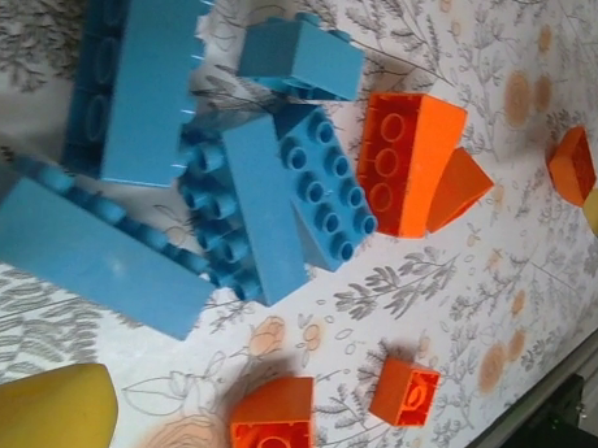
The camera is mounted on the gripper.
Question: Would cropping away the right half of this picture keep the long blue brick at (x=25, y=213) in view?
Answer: Yes.

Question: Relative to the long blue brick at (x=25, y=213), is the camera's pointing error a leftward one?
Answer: No.

